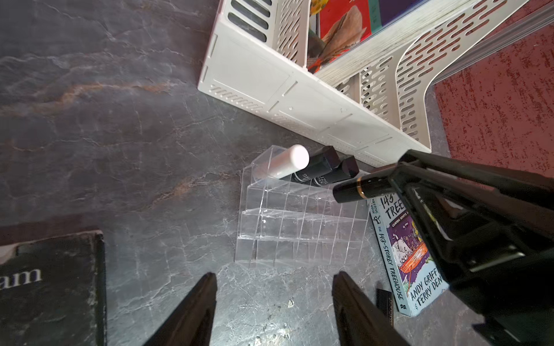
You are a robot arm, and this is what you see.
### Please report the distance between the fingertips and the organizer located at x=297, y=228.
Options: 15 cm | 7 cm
15 cm

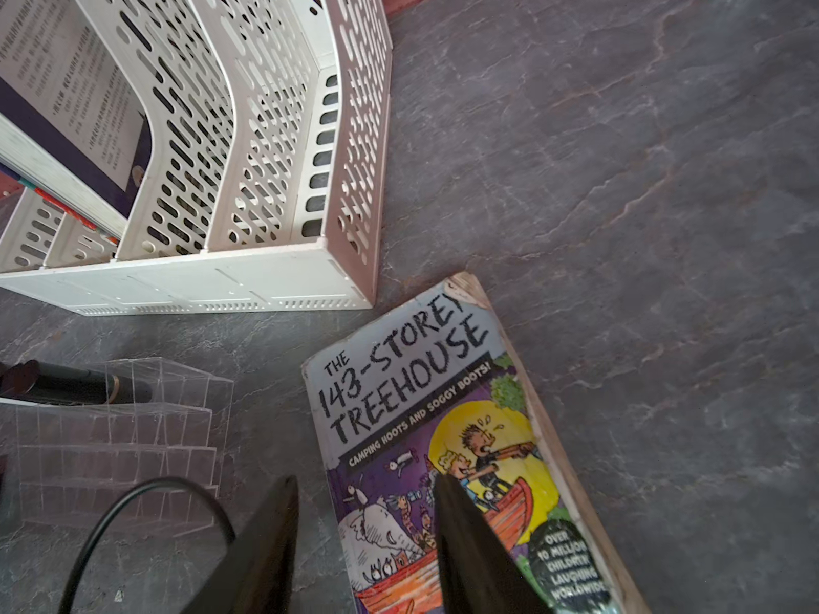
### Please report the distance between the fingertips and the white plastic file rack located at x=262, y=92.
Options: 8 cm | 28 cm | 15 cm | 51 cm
28 cm

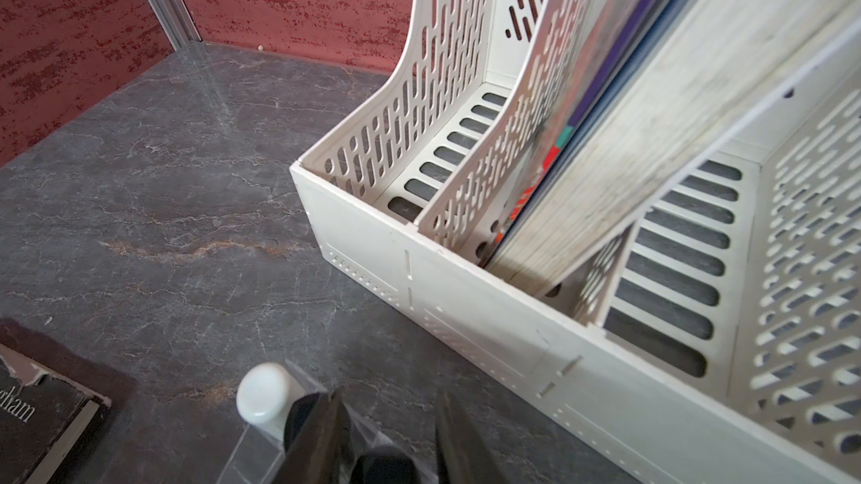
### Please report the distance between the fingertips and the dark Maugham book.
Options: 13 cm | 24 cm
24 cm

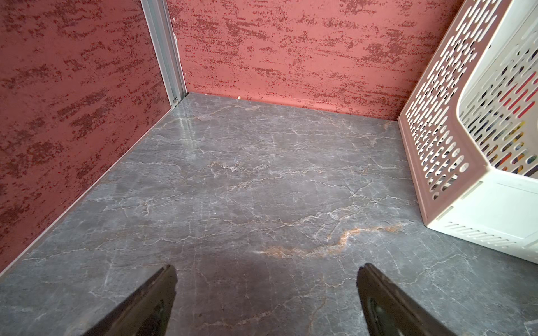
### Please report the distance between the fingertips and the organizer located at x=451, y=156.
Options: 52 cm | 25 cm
25 cm

